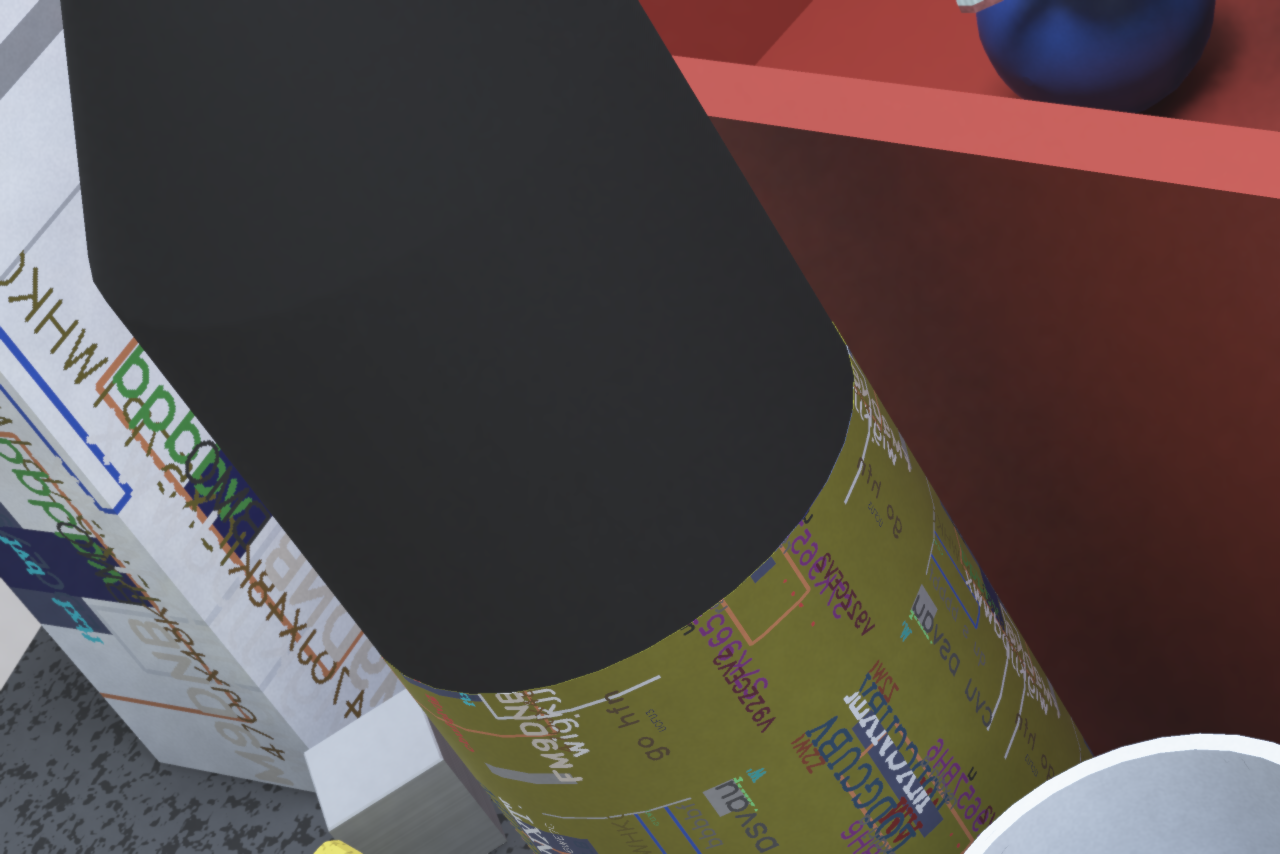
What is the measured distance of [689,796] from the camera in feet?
1.60

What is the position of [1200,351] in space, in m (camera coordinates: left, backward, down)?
(-0.086, -0.493, -0.012)

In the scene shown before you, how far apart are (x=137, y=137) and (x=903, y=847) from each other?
166 millimetres

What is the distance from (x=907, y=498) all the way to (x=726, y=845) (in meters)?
0.06

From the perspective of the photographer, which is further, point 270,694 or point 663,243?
point 270,694

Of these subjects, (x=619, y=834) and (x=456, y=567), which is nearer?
(x=456, y=567)

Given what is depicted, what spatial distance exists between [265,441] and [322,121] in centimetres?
5.3

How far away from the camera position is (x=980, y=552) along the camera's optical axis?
59.6 cm

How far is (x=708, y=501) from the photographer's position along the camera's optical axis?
0.46 metres

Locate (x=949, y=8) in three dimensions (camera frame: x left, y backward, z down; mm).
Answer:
(-82, -851, -111)

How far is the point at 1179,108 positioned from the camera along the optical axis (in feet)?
2.52

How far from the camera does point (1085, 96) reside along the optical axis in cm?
75.2

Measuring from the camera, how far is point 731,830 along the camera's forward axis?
0.49 meters

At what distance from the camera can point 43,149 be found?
2.171ft

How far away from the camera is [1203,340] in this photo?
0.49m

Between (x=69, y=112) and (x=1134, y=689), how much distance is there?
0.25m

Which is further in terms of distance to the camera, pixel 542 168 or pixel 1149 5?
pixel 1149 5
